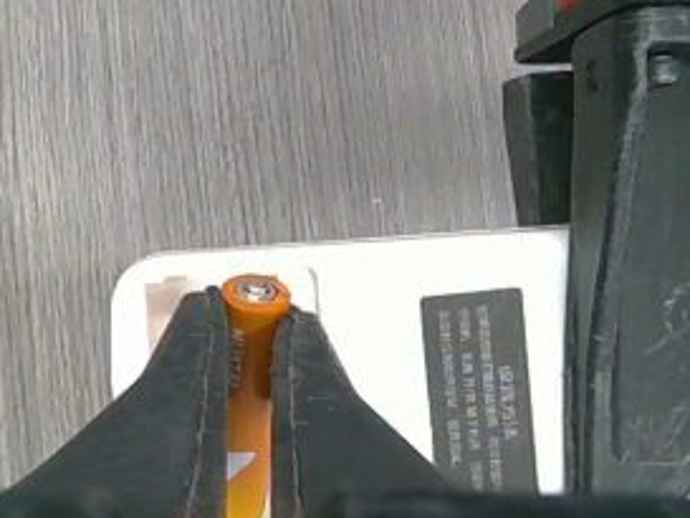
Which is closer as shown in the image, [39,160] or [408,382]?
[408,382]

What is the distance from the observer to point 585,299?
15.9 centimetres

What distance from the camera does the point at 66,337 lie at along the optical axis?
0.330 m

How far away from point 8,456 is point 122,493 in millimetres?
264

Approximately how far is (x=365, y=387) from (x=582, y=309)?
37mm

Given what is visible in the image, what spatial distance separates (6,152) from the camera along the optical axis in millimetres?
325

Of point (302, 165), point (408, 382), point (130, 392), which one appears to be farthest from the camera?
point (302, 165)

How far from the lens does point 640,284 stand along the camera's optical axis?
0.156 meters

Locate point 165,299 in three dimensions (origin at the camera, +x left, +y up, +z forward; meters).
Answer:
(0.029, -0.007, 0.160)

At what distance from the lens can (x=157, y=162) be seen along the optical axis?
1.137ft

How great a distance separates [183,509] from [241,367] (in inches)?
1.60

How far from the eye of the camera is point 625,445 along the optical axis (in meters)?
0.160

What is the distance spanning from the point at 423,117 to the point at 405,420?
243 millimetres

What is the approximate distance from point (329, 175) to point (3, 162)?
11.9 centimetres

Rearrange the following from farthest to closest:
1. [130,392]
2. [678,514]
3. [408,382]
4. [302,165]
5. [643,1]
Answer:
[302,165] > [408,382] > [643,1] > [130,392] > [678,514]

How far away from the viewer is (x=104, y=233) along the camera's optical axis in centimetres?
33.7

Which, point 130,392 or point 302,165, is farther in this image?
point 302,165

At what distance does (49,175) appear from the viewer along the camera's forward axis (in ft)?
1.085

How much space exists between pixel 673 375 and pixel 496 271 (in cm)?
3.1

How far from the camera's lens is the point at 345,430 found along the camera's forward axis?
94 millimetres

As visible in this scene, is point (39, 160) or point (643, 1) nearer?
point (643, 1)

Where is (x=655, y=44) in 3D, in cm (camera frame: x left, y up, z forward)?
(-4.3, 3.0, 13.9)

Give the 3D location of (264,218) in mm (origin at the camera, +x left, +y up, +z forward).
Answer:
(30, 15, 362)
